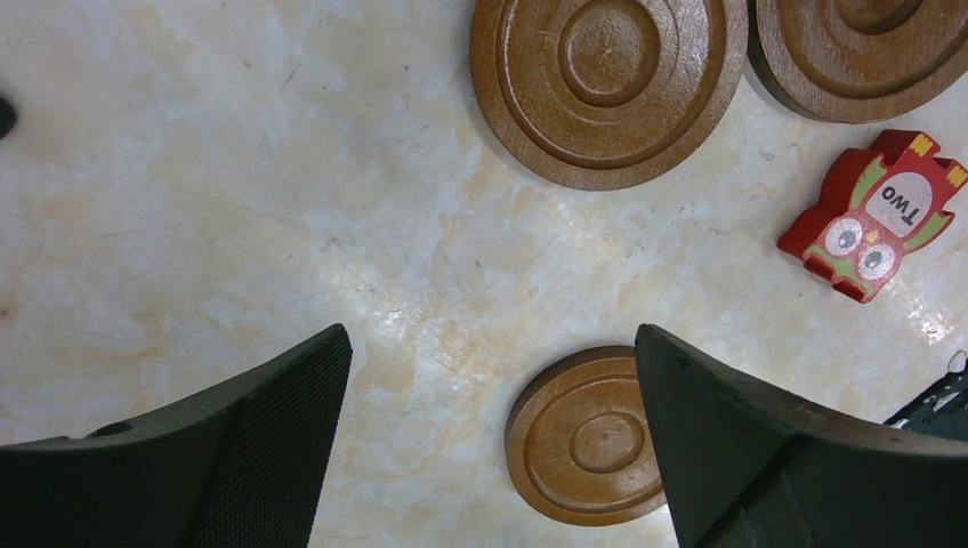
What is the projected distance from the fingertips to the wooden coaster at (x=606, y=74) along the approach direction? 110 mm
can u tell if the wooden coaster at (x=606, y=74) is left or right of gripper Right
